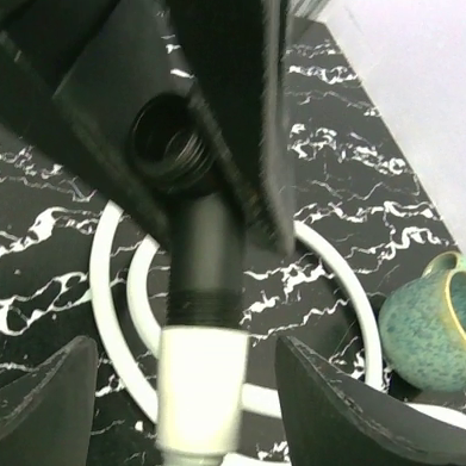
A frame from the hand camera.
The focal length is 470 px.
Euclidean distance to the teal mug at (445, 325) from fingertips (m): 0.317
